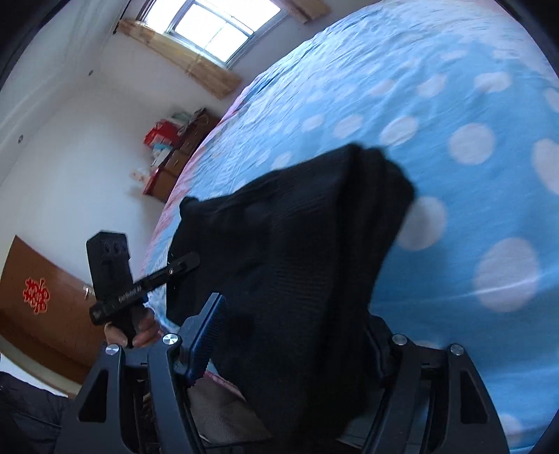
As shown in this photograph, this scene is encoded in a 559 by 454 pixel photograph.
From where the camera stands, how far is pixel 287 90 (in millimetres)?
389

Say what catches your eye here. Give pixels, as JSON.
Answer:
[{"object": "polka-dot sheet", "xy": [471, 139]}, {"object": "black pants", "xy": [297, 244]}]

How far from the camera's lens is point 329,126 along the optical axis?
187 mm

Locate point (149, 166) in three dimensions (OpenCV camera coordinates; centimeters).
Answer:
(-153.9, -84.9, 206.8)

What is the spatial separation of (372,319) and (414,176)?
0.080 meters

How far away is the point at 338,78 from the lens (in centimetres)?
23.2

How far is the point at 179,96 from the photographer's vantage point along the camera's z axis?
202.7 centimetres

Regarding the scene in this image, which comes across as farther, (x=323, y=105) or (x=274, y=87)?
(x=274, y=87)

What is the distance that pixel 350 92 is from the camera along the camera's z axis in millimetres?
191

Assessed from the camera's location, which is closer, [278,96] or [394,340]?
[394,340]

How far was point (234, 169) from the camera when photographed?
0.350 m

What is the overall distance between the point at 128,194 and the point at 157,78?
1488 mm

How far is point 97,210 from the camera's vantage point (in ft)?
5.188

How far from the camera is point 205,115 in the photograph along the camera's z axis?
215.9 centimetres

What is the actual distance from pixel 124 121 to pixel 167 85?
2.318ft

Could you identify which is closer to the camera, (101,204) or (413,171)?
(413,171)

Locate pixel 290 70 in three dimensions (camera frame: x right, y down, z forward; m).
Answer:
(0.028, -0.529, 0.521)
